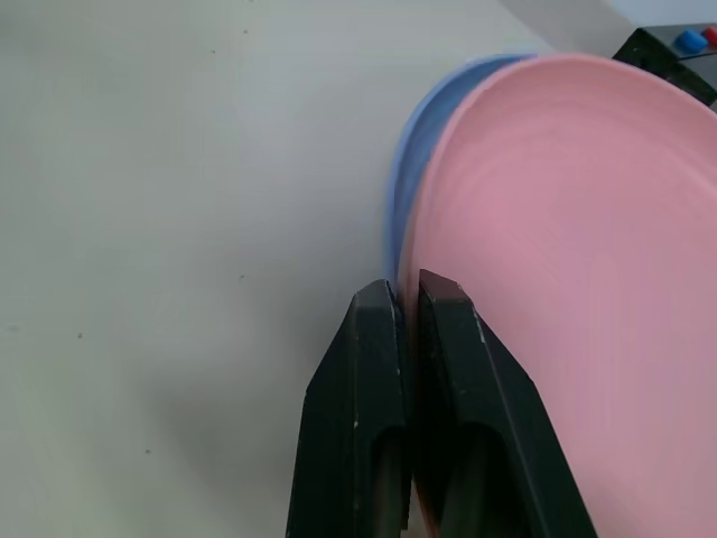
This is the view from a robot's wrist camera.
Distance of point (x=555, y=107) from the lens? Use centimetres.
About 15 centimetres

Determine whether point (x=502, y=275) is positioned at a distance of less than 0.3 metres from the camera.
Yes

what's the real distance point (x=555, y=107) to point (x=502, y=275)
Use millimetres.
About 63 millimetres

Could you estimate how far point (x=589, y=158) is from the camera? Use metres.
About 0.16 metres

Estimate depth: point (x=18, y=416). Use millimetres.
About 110 millimetres

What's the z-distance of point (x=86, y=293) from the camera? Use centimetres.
About 13 centimetres

